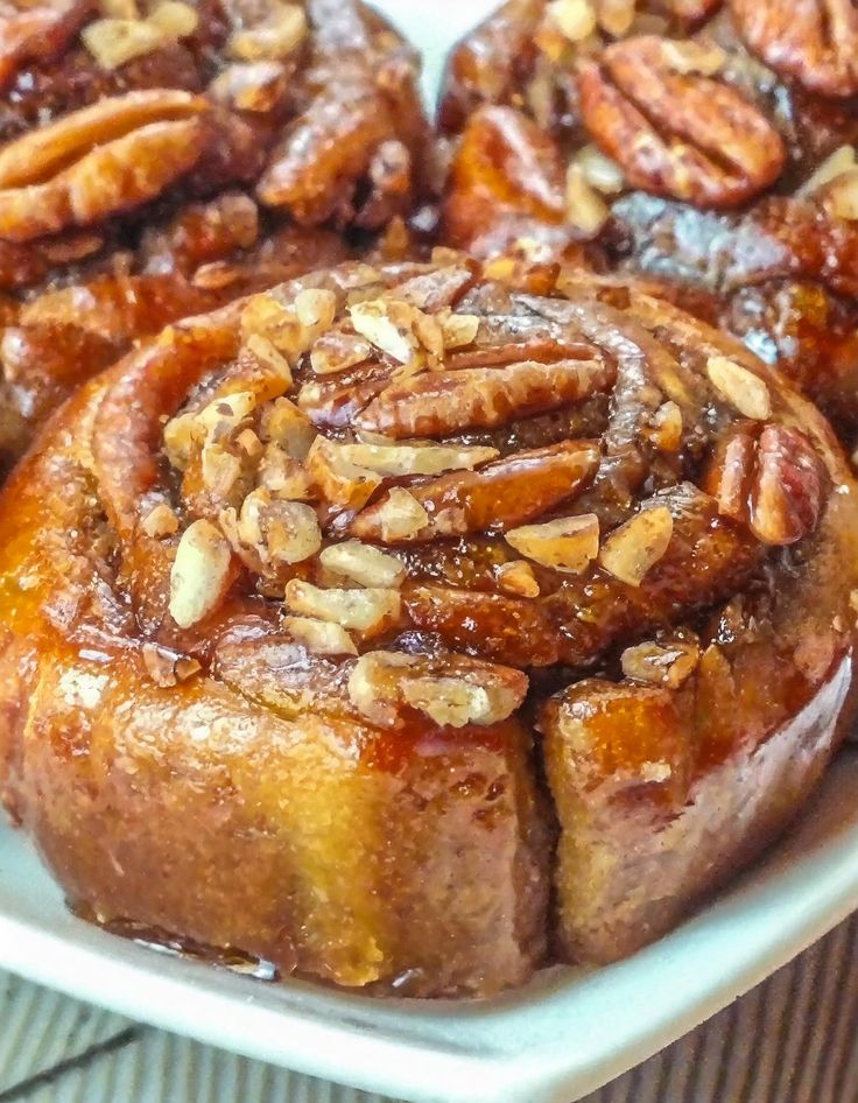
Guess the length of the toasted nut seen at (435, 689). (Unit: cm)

about 1.7 centimeters

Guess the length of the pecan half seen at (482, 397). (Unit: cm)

about 2.7 centimeters

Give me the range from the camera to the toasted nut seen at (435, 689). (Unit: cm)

about 19.2 centimeters

